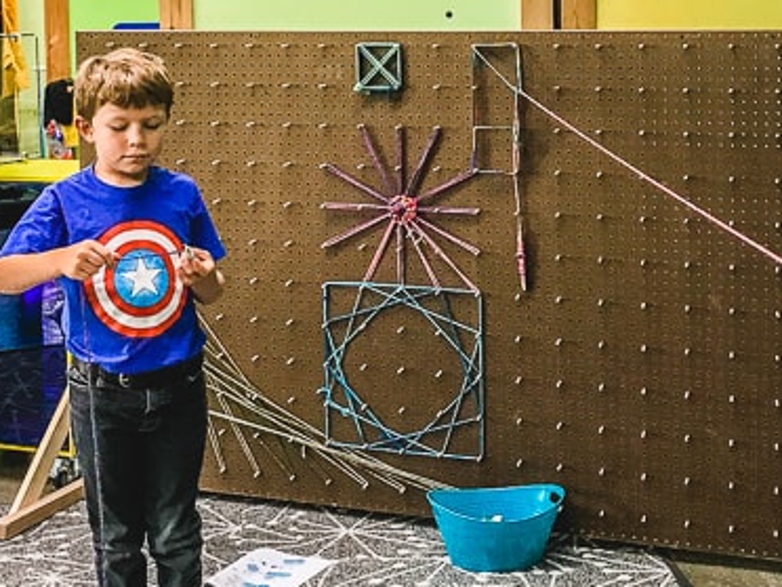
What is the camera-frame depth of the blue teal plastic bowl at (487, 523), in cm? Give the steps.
Edges: (427, 501), (565, 495)
Physical size parallel to the image plane ≈ 34.4 cm
Size in pixels = √((565 - 427)² + (501 - 495)²) = 138 px
Focal length ≈ 1310 px
Depth = focal length × physical size / size in pixels = 1310 × 34.4 / 138 = 326.6 cm
